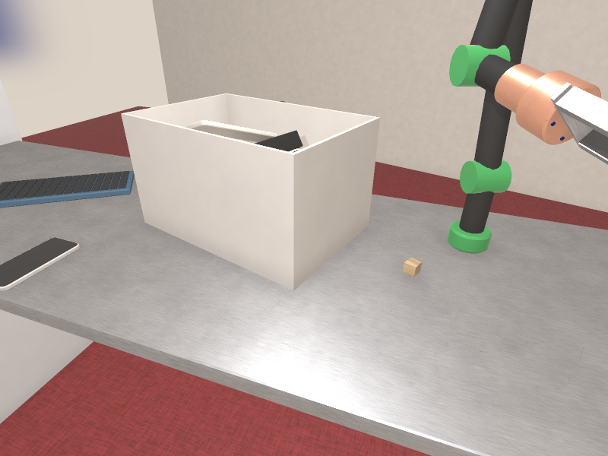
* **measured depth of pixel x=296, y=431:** 1367 mm
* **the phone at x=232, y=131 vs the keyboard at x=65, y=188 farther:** the keyboard
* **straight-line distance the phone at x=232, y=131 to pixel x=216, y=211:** 149 mm
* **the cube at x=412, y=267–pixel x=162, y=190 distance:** 463 mm
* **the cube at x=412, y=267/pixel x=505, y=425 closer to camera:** pixel x=505, y=425
